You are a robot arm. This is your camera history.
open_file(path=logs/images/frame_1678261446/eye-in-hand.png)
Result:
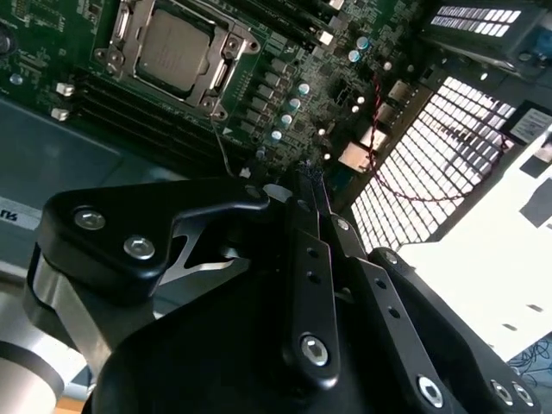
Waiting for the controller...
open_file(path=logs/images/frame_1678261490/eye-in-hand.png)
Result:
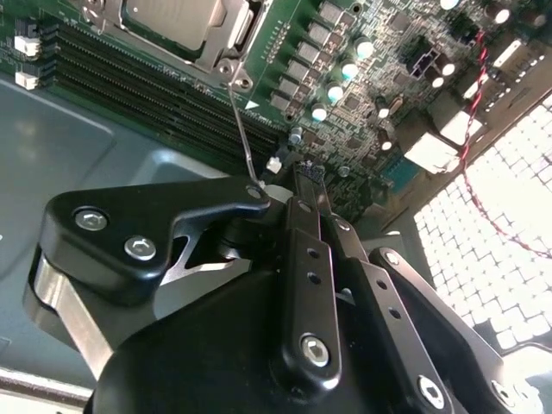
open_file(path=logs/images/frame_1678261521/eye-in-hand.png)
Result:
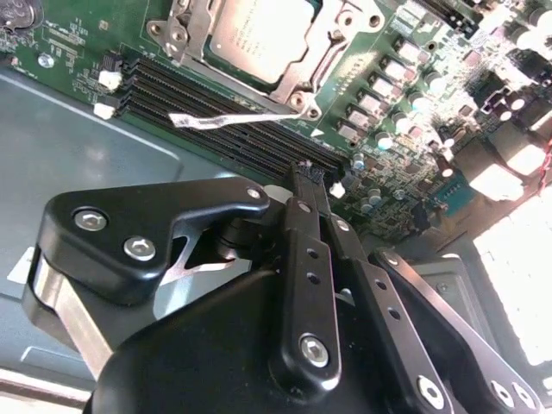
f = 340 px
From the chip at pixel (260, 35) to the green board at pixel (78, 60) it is 10.5cm.
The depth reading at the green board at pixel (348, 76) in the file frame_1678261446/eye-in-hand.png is 24.9cm.
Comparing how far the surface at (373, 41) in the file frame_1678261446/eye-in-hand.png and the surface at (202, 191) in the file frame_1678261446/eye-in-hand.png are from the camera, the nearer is the surface at (202, 191) in the file frame_1678261446/eye-in-hand.png.
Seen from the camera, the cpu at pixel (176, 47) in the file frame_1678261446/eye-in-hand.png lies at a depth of 23.3cm.
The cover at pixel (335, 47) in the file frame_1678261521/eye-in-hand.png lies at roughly 16.8cm from the camera.
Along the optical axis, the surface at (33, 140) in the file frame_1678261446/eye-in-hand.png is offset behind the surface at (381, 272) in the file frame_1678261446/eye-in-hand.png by 14.0cm.
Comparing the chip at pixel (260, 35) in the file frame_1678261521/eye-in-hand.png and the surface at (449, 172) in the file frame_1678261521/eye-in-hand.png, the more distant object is the surface at (449, 172) in the file frame_1678261521/eye-in-hand.png.
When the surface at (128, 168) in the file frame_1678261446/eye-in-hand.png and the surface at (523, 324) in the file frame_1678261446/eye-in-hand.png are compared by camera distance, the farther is the surface at (523, 324) in the file frame_1678261446/eye-in-hand.png.
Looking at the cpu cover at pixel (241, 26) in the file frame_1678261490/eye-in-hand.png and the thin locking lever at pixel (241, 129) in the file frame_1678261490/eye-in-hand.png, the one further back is the thin locking lever.
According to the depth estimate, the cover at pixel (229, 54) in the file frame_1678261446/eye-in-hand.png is 24.0cm from the camera.
